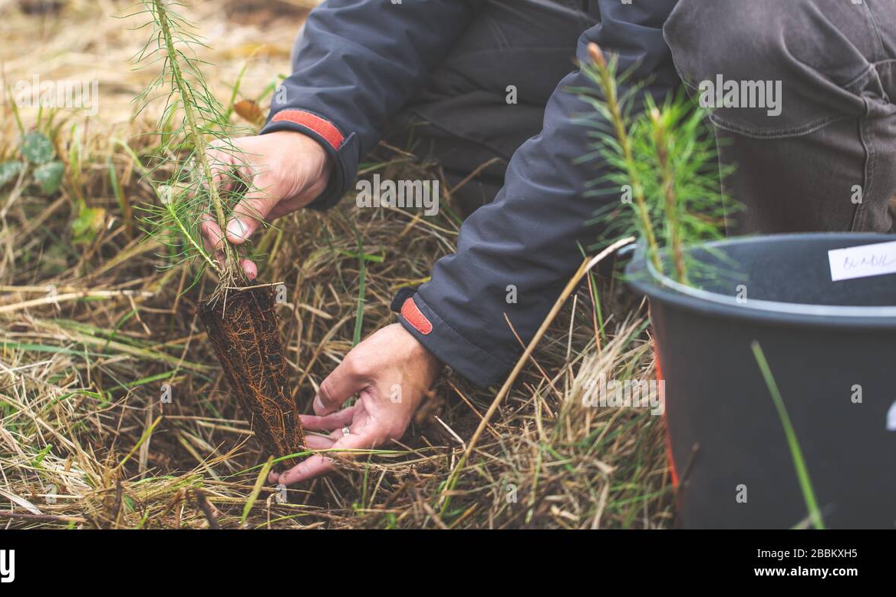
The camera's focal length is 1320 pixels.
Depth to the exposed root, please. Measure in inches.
40.4
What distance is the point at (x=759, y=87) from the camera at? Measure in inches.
35.4
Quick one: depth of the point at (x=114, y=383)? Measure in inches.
47.0
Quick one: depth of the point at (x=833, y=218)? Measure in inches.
37.6
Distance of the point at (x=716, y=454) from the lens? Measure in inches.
32.0
